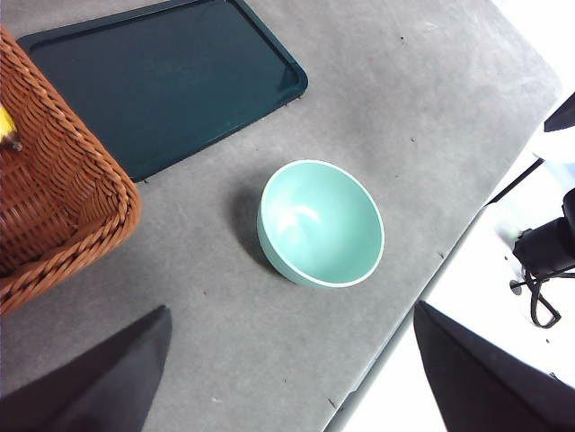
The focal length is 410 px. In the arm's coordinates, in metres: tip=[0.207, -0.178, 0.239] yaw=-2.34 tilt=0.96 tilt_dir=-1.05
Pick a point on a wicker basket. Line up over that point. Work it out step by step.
Wicker basket: pixel (70, 202)
Spot straight below the gripper: (187, 404)
Gap right in the image ≈ -0.108 m
Gap up in the image ≈ 0.130 m
Image right, in the arm's axes = (cos(yaw), sin(yaw)) = (cos(-2.34), sin(-2.34)) = (-0.696, -0.718)
Image up, in the arm's axes = (-sin(yaw), cos(yaw)) = (0.718, -0.696)
Move = gap right · image right + gap up · image up = -0.108 · (-0.696, -0.718) + 0.130 · (0.718, -0.696) = (0.169, -0.013) m
New position = tip + move = (0.207, -0.178) + (0.169, -0.013) = (0.376, -0.191) m
Distance to move = √(0.169² + (-0.013)²) = 0.169 m
Already lined up (within 0.02 m)? 0.169 ≥ 0.02, so no
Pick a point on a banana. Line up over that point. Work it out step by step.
Banana: pixel (9, 134)
Spot straight below the gripper: (187, 404)
Gap right in the image ≈ -0.152 m
Gap up in the image ≈ 0.158 m
Image right, in the arm's axes = (cos(yaw), sin(yaw)) = (cos(-2.34), sin(-2.34)) = (-0.696, -0.718)
Image up, in the arm's axes = (-sin(yaw), cos(yaw)) = (0.718, -0.696)
Move = gap right · image right + gap up · image up = -0.152 · (-0.696, -0.718) + 0.158 · (0.718, -0.696) = (0.219, -0.001) m
New position = tip + move = (0.207, -0.178) + (0.219, -0.001) = (0.426, -0.179) m
Distance to move = √(0.219² + (-0.001)²) = 0.219 m
Already lined up (within 0.02 m)? 0.219 ≥ 0.02, so no
